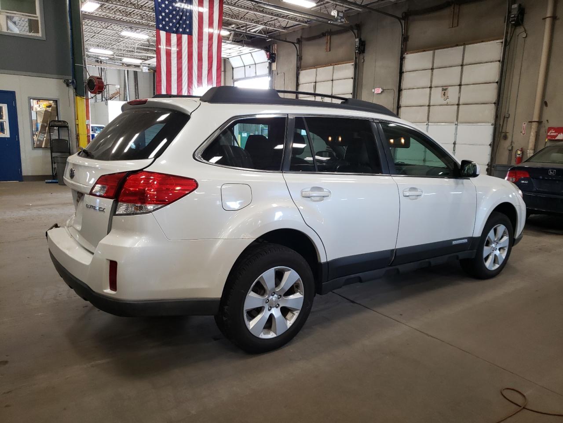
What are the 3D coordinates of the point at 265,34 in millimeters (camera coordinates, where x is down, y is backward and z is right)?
(-8537, -19656, -797)

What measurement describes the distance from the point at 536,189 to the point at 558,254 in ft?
5.37

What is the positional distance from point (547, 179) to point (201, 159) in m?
6.47

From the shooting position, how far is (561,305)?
3770 millimetres

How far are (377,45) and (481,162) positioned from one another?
6.02 meters

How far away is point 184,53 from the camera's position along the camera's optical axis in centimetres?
881

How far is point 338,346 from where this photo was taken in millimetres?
2891

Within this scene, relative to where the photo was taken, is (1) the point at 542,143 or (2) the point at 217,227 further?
(1) the point at 542,143

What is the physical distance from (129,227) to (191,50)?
762cm

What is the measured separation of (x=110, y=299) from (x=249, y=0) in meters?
12.3

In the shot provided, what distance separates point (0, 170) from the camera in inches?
464

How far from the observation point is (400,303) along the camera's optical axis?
12.2 ft

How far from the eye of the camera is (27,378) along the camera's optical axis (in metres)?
2.38

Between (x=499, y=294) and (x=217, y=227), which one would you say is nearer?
(x=217, y=227)

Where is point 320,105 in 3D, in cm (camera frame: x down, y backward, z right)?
(-82, -315, 30)

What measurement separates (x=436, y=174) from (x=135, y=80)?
96.2 ft

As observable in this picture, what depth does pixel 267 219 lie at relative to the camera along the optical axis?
8.38ft

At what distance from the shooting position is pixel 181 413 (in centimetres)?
213

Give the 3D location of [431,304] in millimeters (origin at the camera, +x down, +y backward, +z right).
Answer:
(845, -3713, 1372)

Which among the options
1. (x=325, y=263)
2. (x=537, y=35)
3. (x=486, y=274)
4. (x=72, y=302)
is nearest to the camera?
(x=325, y=263)

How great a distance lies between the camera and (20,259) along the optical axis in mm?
4586

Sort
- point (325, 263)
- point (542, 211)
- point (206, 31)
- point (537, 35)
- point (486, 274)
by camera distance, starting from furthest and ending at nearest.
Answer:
1. point (537, 35)
2. point (206, 31)
3. point (542, 211)
4. point (486, 274)
5. point (325, 263)

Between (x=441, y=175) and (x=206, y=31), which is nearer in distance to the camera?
(x=441, y=175)
